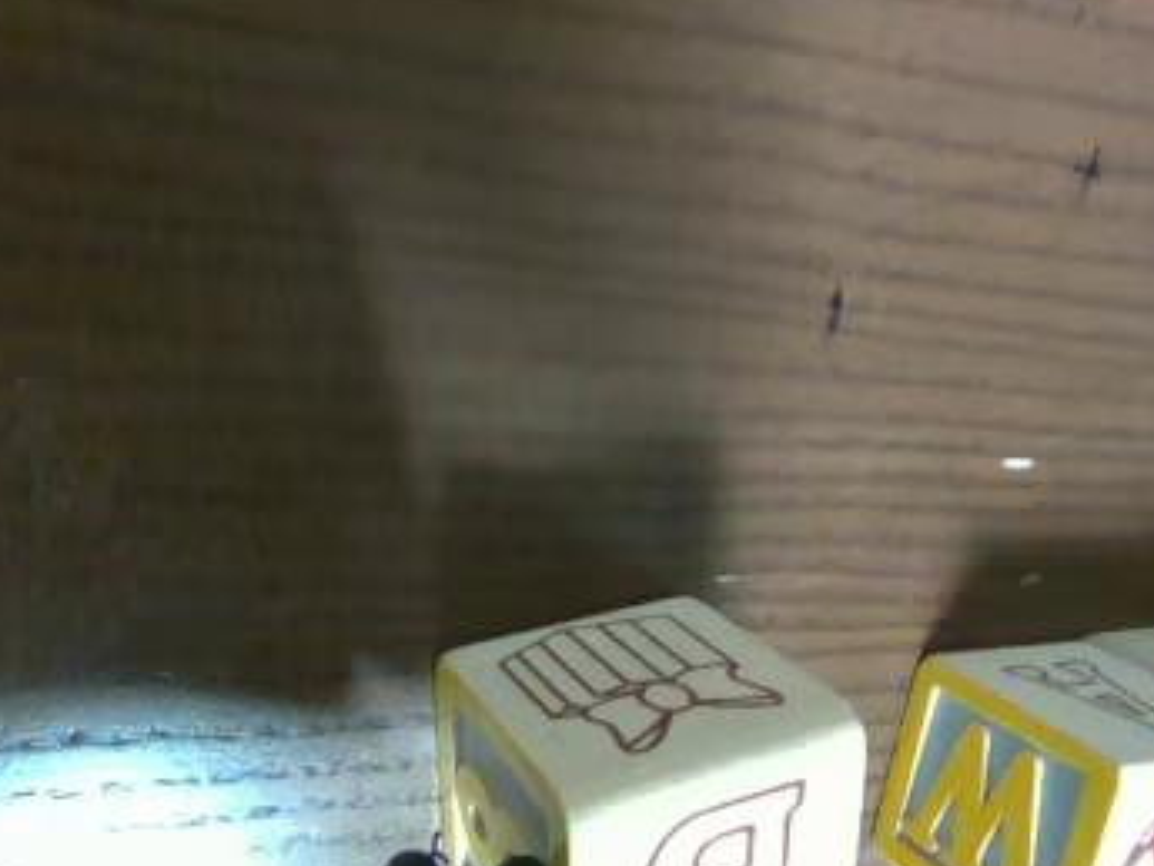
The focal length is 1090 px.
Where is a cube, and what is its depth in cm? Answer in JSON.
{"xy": [647, 753], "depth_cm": 9.3}
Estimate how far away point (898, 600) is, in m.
0.137
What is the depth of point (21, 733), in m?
0.098
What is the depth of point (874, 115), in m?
0.113
